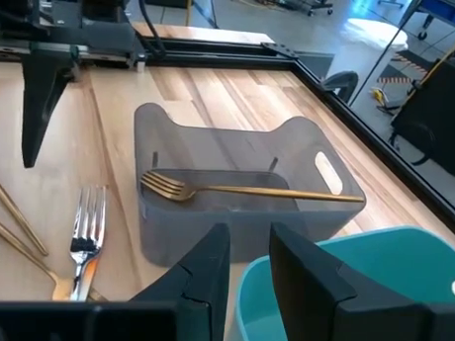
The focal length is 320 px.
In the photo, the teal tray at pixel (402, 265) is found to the right of the gripper.
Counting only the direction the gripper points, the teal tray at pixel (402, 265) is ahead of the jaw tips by 6in.
